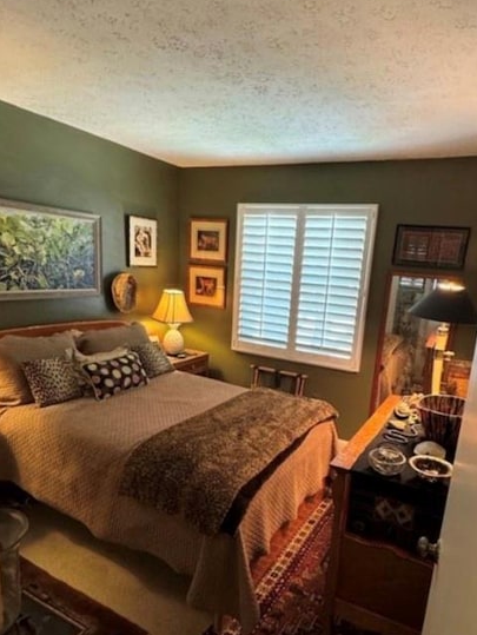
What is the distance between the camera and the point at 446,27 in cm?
154

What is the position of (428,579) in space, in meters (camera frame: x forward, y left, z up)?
(1.39, -0.74, -1.03)

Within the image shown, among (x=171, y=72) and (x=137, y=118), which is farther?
(x=137, y=118)

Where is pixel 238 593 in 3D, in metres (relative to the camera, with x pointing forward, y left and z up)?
(1.55, 0.00, -1.15)

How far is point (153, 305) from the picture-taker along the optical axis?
423 cm

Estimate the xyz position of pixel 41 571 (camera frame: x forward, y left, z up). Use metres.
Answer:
(1.99, 0.98, -1.30)

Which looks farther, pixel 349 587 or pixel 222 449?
pixel 222 449

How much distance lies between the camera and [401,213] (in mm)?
3276

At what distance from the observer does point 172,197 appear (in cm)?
436

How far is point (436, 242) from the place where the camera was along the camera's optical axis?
10.2ft

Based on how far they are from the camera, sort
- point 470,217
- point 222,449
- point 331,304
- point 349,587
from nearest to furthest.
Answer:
point 349,587, point 222,449, point 470,217, point 331,304

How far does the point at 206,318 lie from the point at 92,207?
4.80ft

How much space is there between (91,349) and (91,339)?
80 mm

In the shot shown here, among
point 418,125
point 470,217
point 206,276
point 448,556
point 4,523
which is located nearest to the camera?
point 448,556

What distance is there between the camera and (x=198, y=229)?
4325 millimetres

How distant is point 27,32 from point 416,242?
267cm

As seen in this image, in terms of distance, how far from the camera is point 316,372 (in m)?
3.72

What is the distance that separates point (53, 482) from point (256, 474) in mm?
1135

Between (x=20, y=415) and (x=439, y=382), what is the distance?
9.14 ft

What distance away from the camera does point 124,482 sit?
6.23ft

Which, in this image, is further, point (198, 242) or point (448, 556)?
point (198, 242)

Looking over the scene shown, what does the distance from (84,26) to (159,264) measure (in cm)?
248

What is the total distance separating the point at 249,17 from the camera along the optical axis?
5.41 feet
